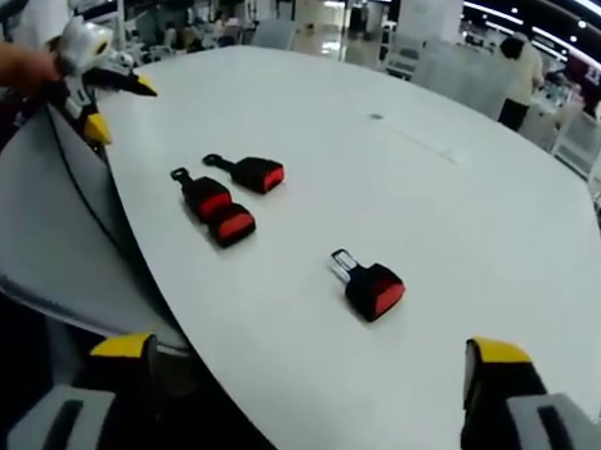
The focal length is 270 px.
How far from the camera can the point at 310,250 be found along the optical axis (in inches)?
12.65

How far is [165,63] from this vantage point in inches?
50.34

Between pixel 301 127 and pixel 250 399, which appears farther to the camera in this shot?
pixel 301 127

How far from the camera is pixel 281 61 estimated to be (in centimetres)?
119.2

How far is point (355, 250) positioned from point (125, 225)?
1.126ft

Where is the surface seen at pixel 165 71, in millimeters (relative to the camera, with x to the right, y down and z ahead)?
(-683, -777, 1092)

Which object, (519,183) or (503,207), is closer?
(503,207)

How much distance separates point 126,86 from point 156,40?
5297mm

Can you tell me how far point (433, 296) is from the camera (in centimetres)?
28.0

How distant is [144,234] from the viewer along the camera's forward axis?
32.0 cm

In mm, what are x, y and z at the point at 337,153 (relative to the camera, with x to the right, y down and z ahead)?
(69, -133, 491)

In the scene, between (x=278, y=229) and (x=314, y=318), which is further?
(x=278, y=229)

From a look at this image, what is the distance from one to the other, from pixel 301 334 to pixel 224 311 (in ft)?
0.26

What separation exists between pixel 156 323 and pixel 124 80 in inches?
13.95

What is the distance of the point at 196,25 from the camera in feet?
12.51

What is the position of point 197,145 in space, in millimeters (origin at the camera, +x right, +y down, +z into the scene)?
(-204, -157, 496)

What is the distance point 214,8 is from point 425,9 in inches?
158.70

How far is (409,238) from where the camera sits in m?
0.34

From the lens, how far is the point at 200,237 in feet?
1.07

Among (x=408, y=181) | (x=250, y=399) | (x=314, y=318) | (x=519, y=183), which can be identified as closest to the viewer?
(x=250, y=399)

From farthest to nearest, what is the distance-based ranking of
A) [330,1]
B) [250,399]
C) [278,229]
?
[330,1] → [278,229] → [250,399]

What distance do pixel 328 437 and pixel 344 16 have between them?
6407 millimetres

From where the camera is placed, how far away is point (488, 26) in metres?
3.07
